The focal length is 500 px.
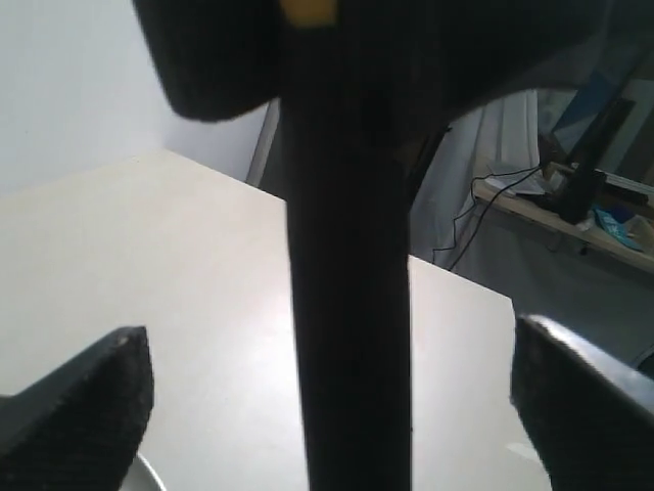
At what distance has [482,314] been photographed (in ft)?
2.455

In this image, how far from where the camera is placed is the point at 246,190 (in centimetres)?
89.5

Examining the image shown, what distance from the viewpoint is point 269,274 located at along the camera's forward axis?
658 millimetres

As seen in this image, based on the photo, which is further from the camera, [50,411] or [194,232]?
[194,232]

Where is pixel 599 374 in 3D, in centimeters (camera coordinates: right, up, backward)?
(4.8, -2.7, -8.9)

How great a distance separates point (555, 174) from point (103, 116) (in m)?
1.288

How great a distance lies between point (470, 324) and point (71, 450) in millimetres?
675

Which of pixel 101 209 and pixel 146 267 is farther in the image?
pixel 101 209

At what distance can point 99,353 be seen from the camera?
0.099 m

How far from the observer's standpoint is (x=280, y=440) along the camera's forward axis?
422 millimetres

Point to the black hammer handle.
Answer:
(347, 308)

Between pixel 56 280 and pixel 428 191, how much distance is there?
156.5cm

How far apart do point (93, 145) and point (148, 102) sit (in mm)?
127

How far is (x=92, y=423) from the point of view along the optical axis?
0.094 metres

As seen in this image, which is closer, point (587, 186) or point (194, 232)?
point (194, 232)

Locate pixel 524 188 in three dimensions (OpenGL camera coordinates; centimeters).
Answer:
(56.7, 9.6, -143.5)

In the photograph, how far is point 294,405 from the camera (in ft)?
1.521

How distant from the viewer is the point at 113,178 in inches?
30.01
